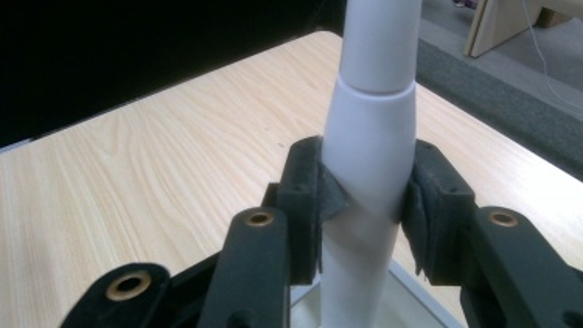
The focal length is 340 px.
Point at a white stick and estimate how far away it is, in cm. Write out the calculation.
Pixel: (369, 128)
Edge pixels: (323, 138), (414, 143)
Size in the image = sqrt((414 - 323)^2 + (143 - 138)^2) = 91 px
Actual size: about 2.3 cm
Distance = focal length * actual size / size in the image = 340 * 2.3 / 91 = 8.6 cm
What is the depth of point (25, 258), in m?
0.287
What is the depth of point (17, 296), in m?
0.266
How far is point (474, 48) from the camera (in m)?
1.709
